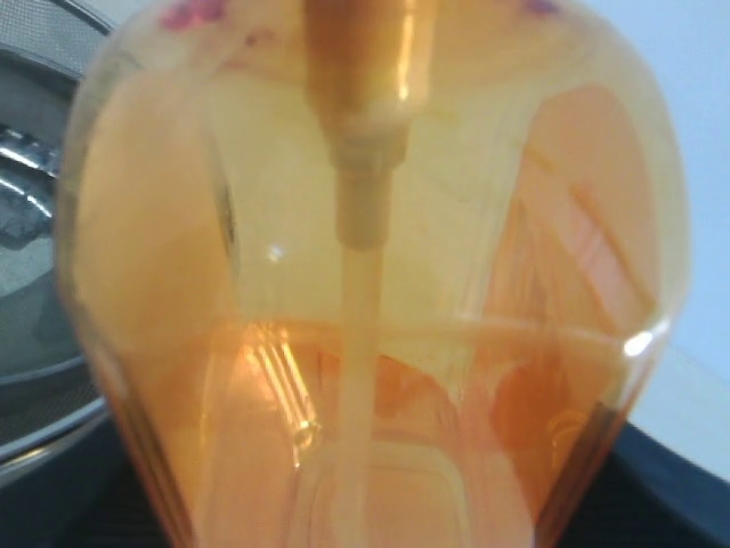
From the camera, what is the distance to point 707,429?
452 mm

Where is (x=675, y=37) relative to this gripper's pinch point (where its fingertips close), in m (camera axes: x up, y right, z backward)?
(0.173, 0.206, -0.253)

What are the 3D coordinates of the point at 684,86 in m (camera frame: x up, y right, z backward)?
(0.113, 0.221, -0.389)

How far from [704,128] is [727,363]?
240mm

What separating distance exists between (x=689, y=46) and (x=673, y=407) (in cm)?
27.0

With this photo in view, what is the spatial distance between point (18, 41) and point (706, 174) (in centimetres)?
43.7

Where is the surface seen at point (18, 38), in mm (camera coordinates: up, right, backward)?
(80, -130, -214)

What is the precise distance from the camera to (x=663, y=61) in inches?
15.12

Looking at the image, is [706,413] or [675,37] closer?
[675,37]

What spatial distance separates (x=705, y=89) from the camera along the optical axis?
0.387 metres

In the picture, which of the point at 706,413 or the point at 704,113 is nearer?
the point at 704,113

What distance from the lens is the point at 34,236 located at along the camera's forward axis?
0.204m

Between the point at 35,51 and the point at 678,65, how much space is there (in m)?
0.379

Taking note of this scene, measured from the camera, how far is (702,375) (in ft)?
1.680

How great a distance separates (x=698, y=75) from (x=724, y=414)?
11.38 inches

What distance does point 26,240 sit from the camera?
202 millimetres

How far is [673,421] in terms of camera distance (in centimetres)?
43.2

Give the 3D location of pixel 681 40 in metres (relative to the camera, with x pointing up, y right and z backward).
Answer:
(0.139, 0.209, -0.374)

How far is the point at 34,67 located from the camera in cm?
20.9

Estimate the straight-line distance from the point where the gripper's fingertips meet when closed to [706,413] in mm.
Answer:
460

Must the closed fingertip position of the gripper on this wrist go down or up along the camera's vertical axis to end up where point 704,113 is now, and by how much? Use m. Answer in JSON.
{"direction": "up", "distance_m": 0.128}

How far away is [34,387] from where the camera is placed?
13.6 centimetres

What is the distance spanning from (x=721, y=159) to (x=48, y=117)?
1.400 ft
